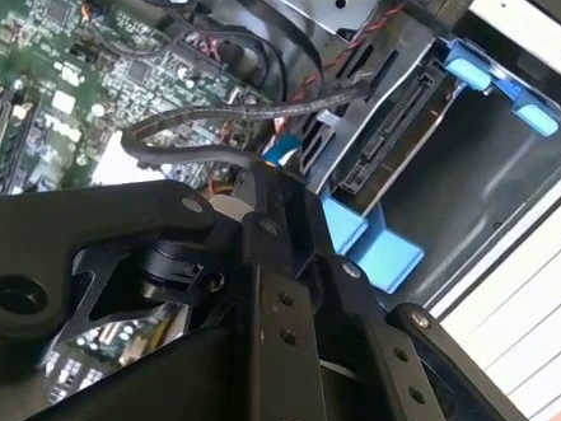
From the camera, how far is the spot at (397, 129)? Around 19.9 cm
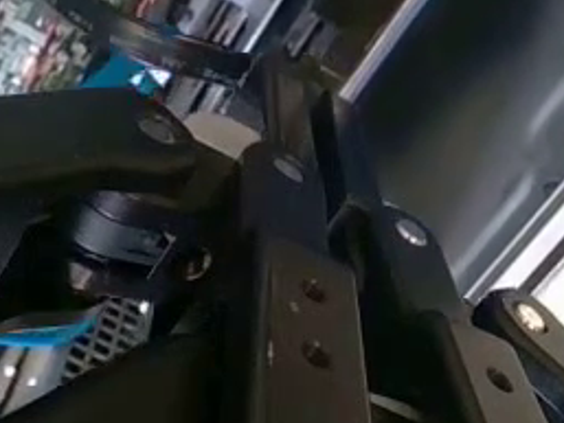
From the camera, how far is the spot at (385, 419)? Around 9.5 cm
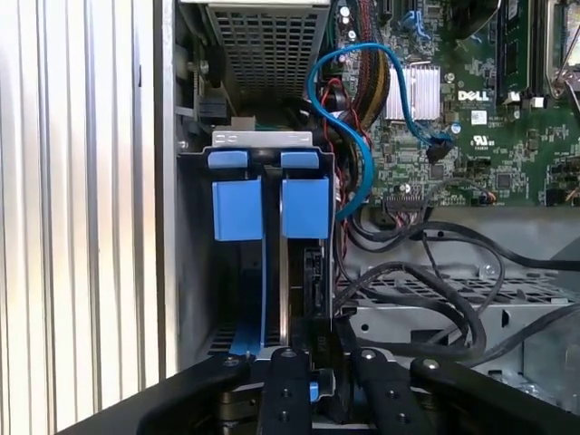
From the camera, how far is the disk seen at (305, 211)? Around 16.0 cm
